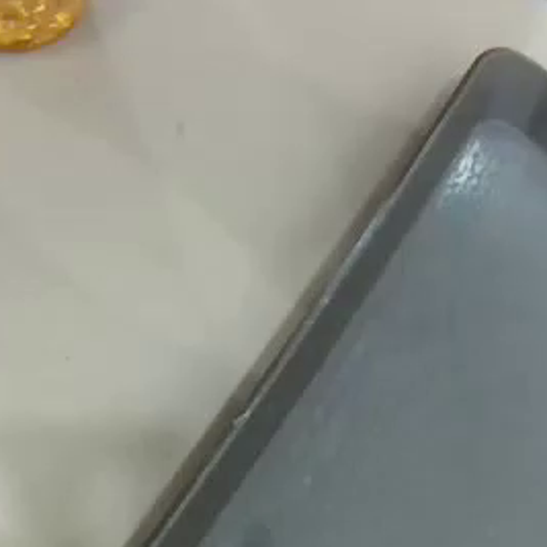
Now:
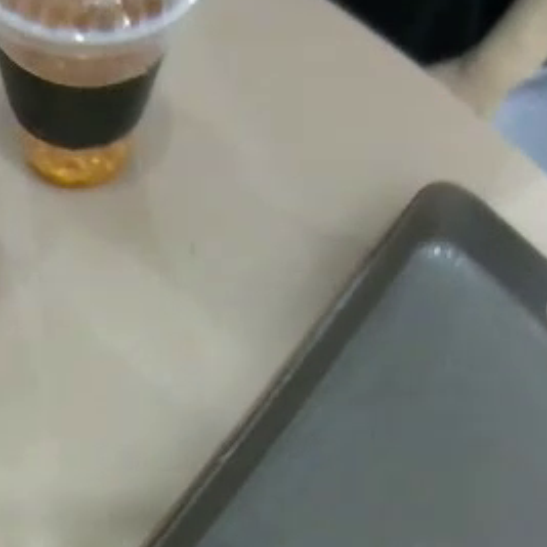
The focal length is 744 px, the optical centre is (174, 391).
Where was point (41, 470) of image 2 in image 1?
out of view
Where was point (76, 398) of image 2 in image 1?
[24, 338]
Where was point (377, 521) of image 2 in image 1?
[442, 493]
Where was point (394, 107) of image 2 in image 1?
out of view
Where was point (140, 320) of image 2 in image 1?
[110, 226]
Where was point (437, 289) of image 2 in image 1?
[500, 185]
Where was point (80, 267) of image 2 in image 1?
[25, 156]
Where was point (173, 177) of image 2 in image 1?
[150, 36]
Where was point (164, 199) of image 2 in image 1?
[139, 64]
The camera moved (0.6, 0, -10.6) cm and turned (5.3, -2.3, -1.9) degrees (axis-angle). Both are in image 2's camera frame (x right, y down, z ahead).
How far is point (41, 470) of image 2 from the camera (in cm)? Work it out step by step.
In image 1: out of view, so can't triangulate
Depth ~ 34.9 cm
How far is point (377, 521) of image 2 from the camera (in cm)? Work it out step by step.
In image 1: (442, 493)
Lens distortion: too large to triangulate
Depth ~ 36.4 cm
